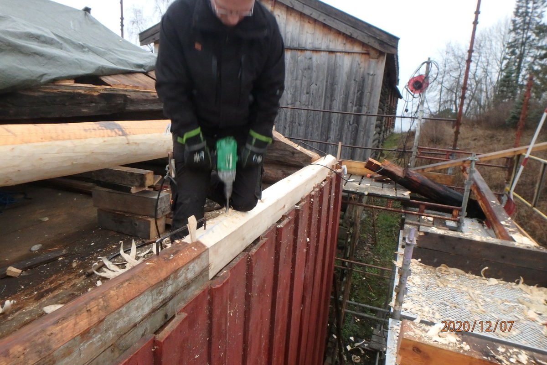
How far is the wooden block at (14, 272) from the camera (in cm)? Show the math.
Edge pixels: (6, 269), (19, 274)
True span ≈ 8.7 cm
Apparent span = √((19 − 6)² + (274 − 269)²) = 14 px
Focal length ≈ 320 px
Distance = focal length × true span ÷ apparent span = 320 × 8.7 ÷ 14 = 198.9 cm
